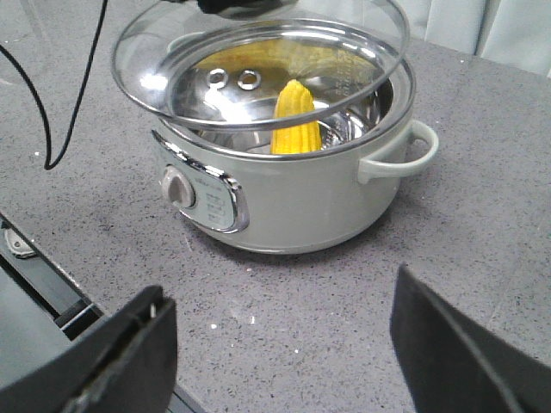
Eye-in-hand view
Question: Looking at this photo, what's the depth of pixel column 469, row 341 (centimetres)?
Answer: About 8.0 centimetres

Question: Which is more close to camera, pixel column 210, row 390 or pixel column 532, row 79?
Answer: Pixel column 210, row 390

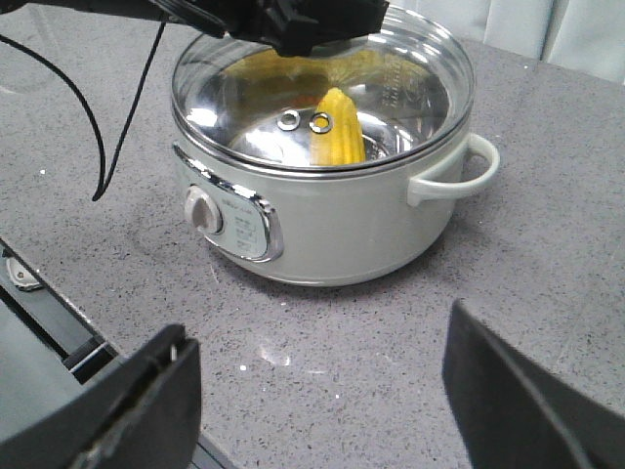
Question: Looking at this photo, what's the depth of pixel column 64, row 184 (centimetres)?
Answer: About 51.7 centimetres

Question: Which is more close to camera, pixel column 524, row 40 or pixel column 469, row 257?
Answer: Pixel column 469, row 257

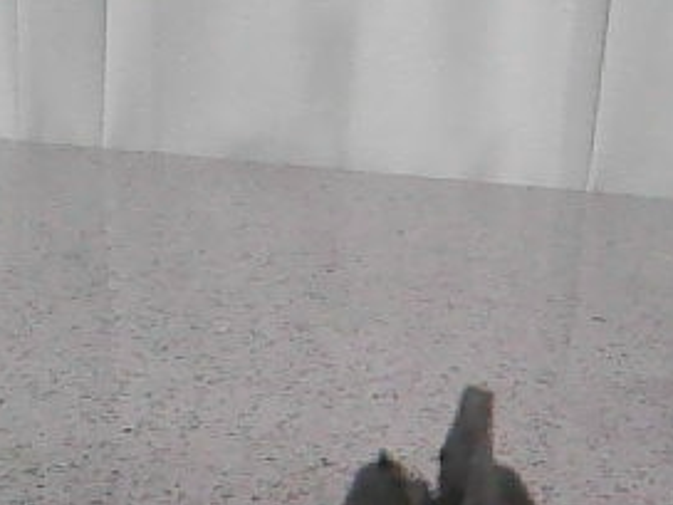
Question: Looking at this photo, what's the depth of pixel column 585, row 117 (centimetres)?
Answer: About 76.6 centimetres

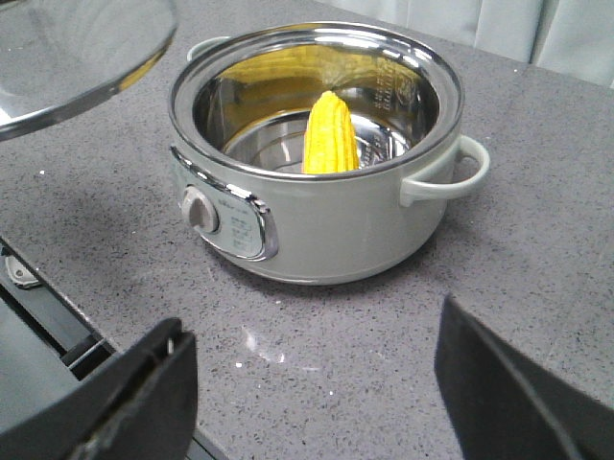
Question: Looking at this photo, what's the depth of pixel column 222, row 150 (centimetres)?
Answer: About 44.5 centimetres

